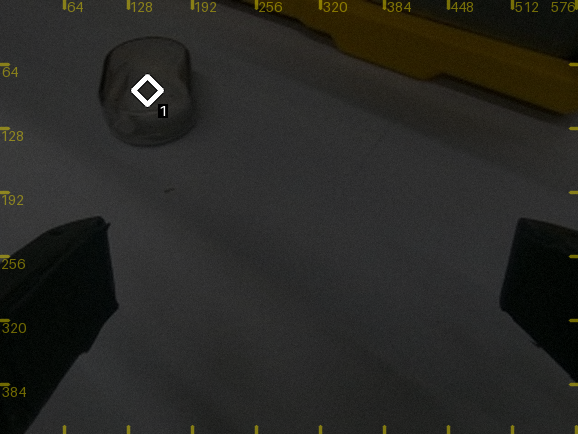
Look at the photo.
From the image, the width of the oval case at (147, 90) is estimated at 0.040 metres.
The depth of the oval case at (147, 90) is 0.170 metres.
